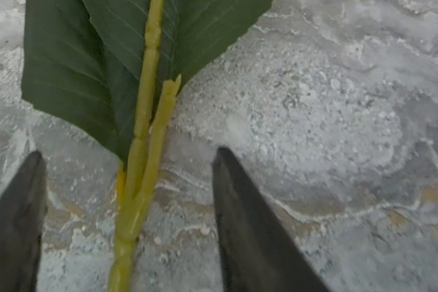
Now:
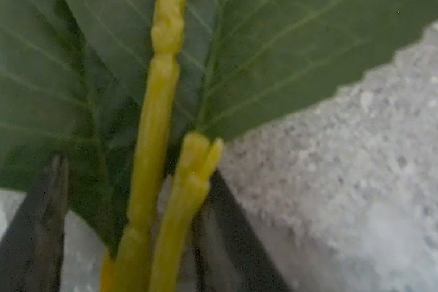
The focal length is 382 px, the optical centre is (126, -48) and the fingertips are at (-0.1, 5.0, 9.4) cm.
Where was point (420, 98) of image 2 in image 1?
[251, 63]
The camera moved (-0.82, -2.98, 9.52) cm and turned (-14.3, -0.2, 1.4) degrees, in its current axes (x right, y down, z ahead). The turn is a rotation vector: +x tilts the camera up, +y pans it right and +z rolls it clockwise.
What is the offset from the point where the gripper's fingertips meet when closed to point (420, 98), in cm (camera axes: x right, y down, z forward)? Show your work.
Same point in image 1: (251, 63)
Lens distortion: small
Corrected for the turn = (251, 63) rotated by (14.3, 0.2, -1.4) degrees = (249, -38)
Parallax in x = 249 − 420 = -171 px
Pixels from centre = 249 − 126 = 123 px
Depth = (focal length × move right − pixels from centre × move ahead) / parallax = (382 × (-0.82) − 123 × 9.52) / (-171) = (-313.24 − 1170.96) / (-171) = -1484.2 / (-171) = 8.7 cm
Right of the camera ≈ 6.7 cm
Down from the camera ≈ 3.1 cm
From the fingertips = (right, down, depth) − fingertips = (6.7, 3.1, 8.7) − (-0.1, 5.0, 9.4) = (6.8, -1.9, -0.7) cm
Would the fingertips close on that exact spot? no
